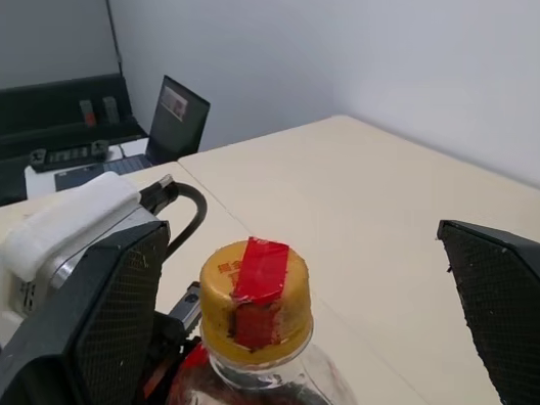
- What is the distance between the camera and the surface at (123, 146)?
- 1078 mm
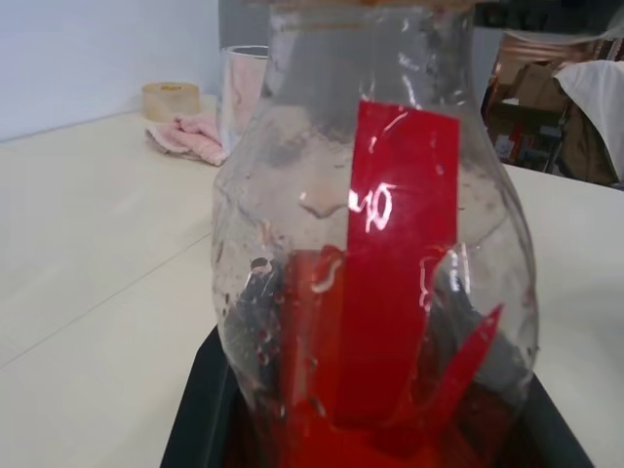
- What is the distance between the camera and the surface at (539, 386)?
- 74 mm
